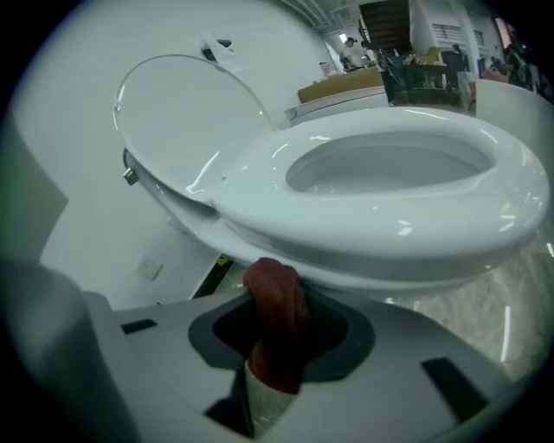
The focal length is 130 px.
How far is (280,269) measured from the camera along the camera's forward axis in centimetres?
9.4

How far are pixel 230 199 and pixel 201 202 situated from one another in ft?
0.312

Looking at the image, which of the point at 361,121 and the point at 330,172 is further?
the point at 330,172

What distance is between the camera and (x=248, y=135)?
0.293m

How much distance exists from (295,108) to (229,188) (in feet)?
2.995

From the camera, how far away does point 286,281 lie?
87 millimetres

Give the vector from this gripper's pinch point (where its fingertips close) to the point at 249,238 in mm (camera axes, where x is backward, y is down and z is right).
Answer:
(-17, -35, -24)

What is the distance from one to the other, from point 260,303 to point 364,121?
35.4 centimetres

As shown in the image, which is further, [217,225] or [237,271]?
[237,271]

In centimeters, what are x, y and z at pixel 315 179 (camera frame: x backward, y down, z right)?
(-33.3, -10.7, 9.1)

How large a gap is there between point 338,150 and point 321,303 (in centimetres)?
30.4

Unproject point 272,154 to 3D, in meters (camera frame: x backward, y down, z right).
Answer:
(-0.255, -0.136, -0.019)

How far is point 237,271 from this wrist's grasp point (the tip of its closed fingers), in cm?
63.7

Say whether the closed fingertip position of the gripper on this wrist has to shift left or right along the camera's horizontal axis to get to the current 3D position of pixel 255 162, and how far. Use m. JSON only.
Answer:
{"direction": "left", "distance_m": 0.043}

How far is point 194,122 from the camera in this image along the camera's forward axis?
209 mm

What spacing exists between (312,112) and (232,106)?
67.7 centimetres

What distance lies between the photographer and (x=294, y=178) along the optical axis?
26.8 centimetres

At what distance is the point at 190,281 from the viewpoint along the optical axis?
0.529 meters

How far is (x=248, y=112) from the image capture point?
0.962 ft

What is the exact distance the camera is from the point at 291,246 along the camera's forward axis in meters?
0.086

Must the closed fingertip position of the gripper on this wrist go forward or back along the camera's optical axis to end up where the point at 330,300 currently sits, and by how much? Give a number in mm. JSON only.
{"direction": "back", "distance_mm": 34}

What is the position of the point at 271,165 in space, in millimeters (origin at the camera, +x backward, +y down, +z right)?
(-230, -100, -18)

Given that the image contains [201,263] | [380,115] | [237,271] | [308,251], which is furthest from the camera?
[237,271]

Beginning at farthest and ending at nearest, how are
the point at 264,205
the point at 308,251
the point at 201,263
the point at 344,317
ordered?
the point at 201,263
the point at 264,205
the point at 308,251
the point at 344,317

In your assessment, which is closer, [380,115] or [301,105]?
[380,115]

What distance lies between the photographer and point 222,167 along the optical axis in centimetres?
25.0

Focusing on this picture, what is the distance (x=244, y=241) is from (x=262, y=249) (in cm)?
3.1
